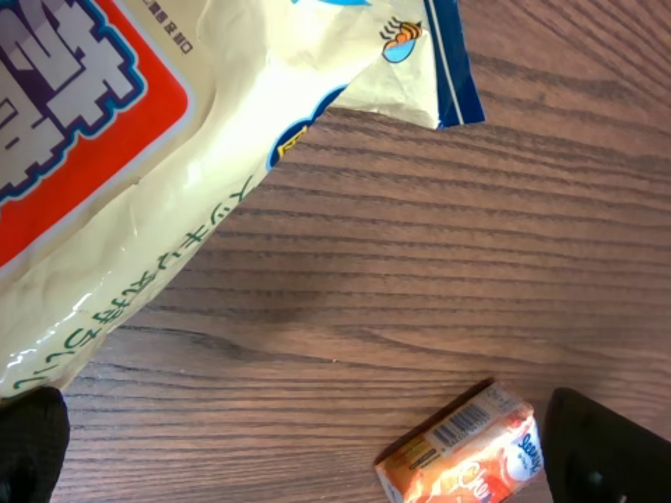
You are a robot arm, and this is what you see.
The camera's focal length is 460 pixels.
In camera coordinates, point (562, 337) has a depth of 25 centimeters.
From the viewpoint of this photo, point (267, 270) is 14 centimeters away.
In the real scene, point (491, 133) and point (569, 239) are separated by 8 centimeters, point to point.
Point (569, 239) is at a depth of 22 centimeters.
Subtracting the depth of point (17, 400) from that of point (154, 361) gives 6 centimeters.
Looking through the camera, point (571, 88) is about 18 centimeters away.
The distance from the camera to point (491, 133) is 17 centimeters.
